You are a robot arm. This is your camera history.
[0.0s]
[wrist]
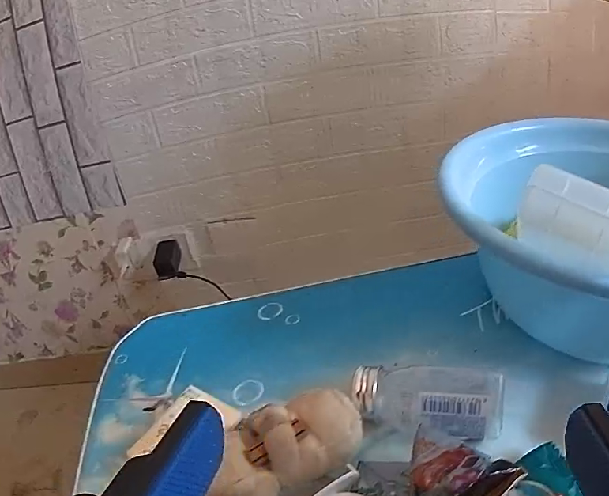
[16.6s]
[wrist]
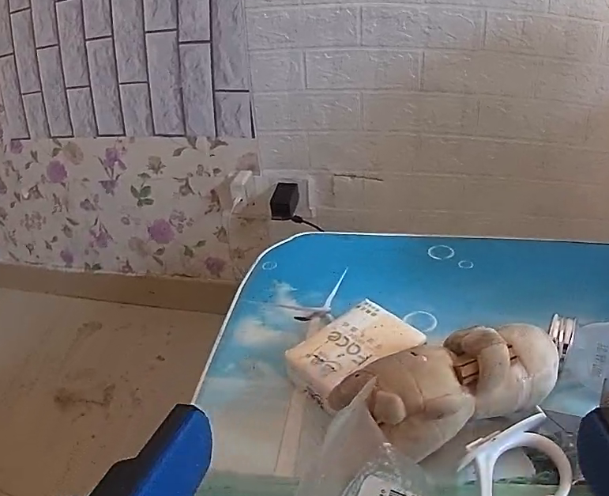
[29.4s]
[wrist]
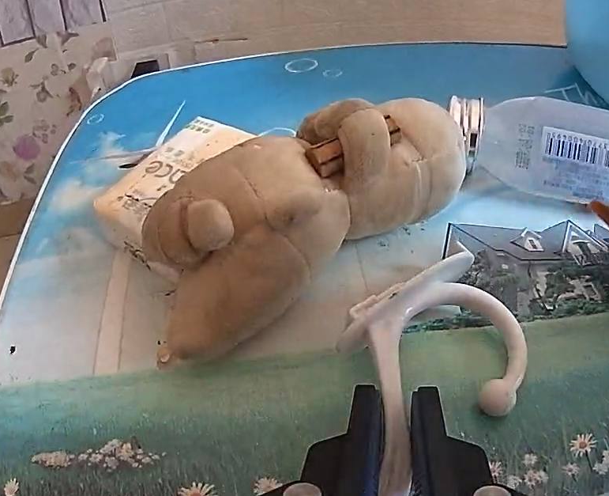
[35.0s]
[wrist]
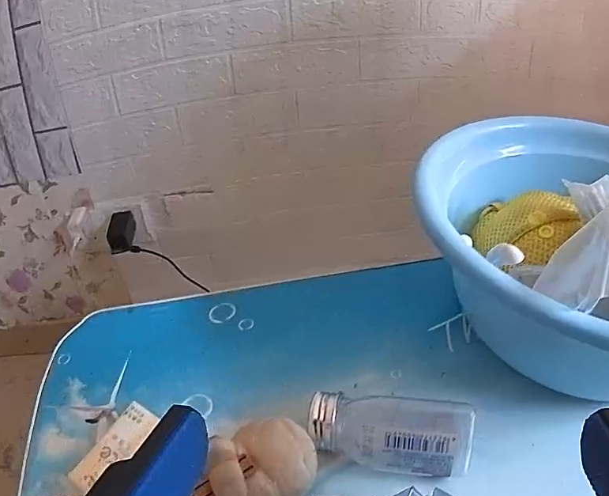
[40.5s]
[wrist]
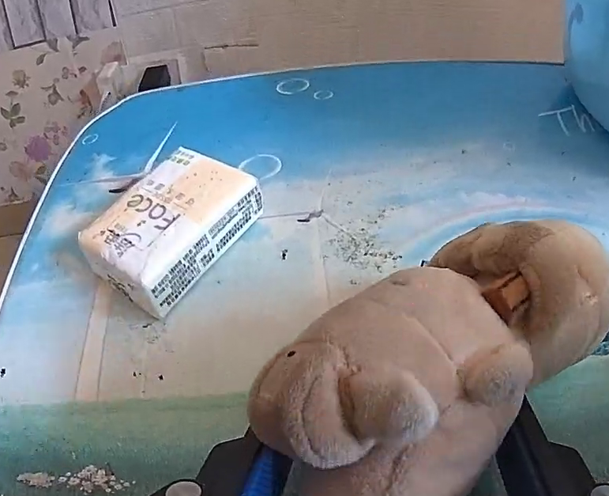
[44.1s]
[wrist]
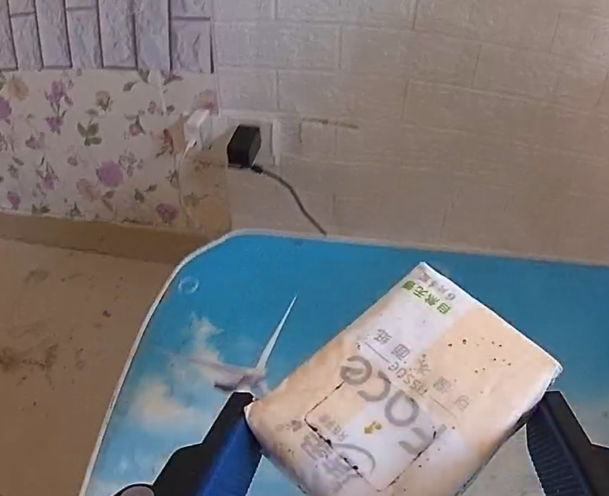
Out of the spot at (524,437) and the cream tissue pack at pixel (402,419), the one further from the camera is the spot at (524,437).
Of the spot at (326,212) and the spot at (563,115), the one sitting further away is the spot at (326,212).
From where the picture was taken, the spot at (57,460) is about 28.1 in away.
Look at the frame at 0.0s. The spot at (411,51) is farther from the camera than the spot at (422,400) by 19.3 in.
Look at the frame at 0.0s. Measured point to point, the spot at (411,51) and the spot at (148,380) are 25.1 in apart.
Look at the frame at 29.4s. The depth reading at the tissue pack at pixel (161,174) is 7.0 in.
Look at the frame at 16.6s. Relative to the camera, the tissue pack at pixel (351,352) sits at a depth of 9.5 in.
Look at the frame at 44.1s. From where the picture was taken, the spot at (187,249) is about 39.2 in away.
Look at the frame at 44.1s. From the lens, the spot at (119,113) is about 32.4 in away.
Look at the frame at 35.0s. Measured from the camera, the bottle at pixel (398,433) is 8.5 in away.
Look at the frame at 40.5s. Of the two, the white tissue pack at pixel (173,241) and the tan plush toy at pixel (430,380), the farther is the white tissue pack.
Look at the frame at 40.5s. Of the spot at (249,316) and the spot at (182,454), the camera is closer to the spot at (182,454).
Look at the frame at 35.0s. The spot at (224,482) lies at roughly 7.3 in from the camera.
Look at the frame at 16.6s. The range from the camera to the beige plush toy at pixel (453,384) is 7.5 in.
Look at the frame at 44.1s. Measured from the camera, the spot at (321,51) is 26.5 in away.
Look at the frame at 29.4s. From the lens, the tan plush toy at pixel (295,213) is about 4.9 in away.
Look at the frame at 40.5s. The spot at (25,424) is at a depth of 5.8 in.
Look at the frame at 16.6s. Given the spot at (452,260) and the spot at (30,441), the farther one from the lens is the spot at (30,441).
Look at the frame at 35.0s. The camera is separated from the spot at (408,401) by 8.8 in.
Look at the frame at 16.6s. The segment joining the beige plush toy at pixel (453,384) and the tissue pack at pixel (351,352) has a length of 2.6 in.
